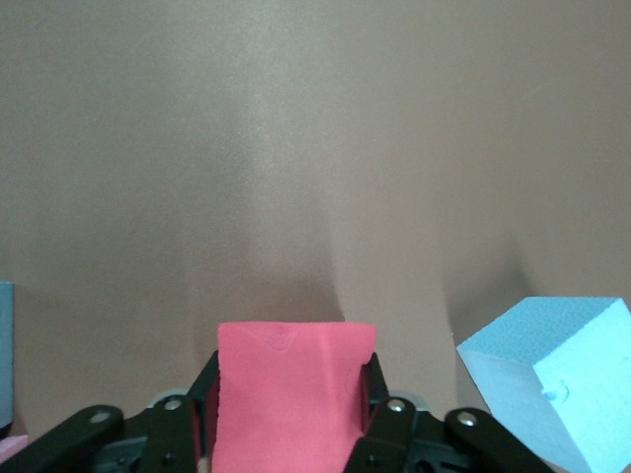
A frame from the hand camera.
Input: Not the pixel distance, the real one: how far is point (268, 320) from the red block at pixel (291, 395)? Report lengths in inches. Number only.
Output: 2.5
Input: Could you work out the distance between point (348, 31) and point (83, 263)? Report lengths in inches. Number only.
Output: 7.8
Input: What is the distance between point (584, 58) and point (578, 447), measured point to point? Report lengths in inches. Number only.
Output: 10.3
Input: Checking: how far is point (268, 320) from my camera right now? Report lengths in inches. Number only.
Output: 7.8
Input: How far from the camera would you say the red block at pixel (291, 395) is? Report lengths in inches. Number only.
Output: 5.4
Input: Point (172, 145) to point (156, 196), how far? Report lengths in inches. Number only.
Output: 1.1
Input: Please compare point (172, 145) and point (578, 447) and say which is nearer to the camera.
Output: point (578, 447)
